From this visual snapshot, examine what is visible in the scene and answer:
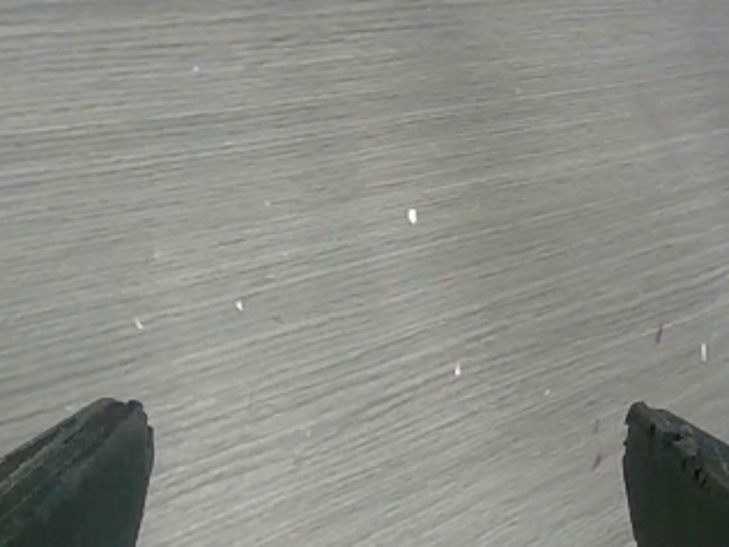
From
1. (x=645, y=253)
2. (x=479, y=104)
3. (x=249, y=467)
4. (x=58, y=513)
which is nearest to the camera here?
(x=58, y=513)

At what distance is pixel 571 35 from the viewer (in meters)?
0.402

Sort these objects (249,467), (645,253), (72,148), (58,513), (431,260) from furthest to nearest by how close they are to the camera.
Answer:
(645,253)
(431,260)
(249,467)
(72,148)
(58,513)

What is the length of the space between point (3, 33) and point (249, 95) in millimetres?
78

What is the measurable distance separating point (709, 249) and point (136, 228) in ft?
0.962

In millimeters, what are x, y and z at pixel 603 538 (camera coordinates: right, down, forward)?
(104, 115, 382)

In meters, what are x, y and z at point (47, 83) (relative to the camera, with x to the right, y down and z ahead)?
(-0.093, -0.055, 0.270)

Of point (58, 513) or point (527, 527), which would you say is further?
point (527, 527)

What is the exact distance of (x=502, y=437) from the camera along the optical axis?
13.99 inches

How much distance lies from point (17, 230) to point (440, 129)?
0.539 ft

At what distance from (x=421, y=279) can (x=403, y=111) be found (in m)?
0.064

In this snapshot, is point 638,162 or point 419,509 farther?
point 638,162

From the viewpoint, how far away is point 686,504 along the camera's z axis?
113 millimetres

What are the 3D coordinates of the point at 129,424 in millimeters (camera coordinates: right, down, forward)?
(-35, 23, 138)

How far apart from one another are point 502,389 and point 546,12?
0.166 meters

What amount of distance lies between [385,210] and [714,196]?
8.17 inches

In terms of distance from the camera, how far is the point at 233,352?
0.294m

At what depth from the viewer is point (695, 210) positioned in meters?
0.443

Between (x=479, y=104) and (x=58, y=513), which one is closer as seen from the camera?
(x=58, y=513)

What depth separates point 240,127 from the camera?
0.305m

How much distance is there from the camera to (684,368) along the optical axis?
42.4cm

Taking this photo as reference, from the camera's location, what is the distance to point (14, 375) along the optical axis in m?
0.256

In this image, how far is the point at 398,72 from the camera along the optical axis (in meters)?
0.345
